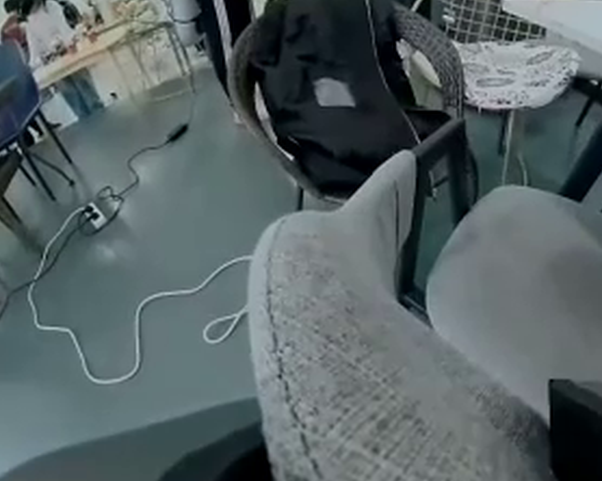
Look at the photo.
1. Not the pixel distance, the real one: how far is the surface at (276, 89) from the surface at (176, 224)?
88.7 cm
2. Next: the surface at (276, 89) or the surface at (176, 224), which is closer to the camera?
the surface at (276, 89)
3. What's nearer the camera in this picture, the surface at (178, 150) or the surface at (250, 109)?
the surface at (250, 109)
